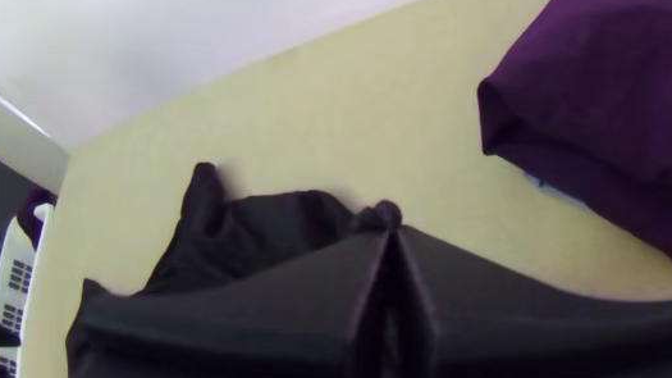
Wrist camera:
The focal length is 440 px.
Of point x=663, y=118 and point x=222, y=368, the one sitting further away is point x=663, y=118.
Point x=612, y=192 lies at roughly 21.9 centimetres from the camera.
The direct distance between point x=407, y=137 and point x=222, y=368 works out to 33.0 centimetres.
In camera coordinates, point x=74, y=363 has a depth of 50.3 centimetres.
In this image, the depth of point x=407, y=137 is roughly 35.8 centimetres.
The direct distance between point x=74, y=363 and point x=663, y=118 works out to 69.3 centimetres.
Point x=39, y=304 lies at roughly 65.7 centimetres from the camera.
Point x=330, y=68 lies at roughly 44.9 centimetres from the camera.
